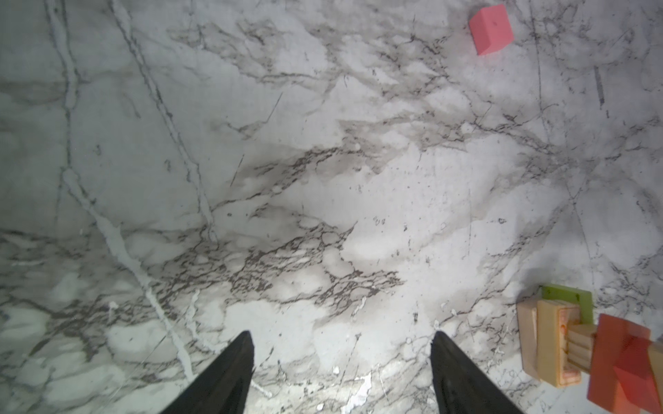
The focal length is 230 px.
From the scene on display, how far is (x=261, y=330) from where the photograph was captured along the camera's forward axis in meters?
0.15

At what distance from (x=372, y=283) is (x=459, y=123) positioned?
148 mm

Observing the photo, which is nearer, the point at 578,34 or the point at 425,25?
the point at 425,25

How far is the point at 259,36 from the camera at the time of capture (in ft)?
0.52

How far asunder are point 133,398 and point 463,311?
23.0 cm

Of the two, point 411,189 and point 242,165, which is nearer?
point 242,165

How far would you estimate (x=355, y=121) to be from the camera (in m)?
0.17

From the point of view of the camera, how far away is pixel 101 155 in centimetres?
13.0

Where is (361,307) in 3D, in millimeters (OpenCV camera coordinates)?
(15, 65, 169)

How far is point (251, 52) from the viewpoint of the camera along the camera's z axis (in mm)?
155

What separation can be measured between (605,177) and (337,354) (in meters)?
0.34

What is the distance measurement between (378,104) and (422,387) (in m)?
0.17

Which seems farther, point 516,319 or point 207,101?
point 516,319

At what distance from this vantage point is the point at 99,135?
0.426 feet

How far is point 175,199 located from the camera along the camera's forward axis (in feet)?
0.46

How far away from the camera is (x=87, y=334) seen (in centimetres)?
12.5

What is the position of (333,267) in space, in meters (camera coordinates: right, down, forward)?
(-0.006, 0.037, 0.165)
